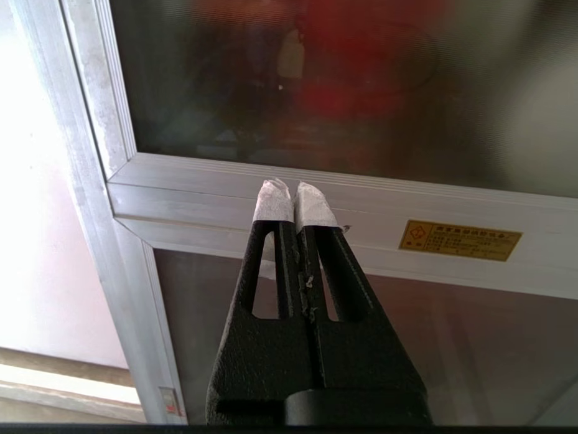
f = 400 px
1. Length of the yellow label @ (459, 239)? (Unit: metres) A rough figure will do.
0.09 m
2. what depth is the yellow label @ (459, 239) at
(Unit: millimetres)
322 mm
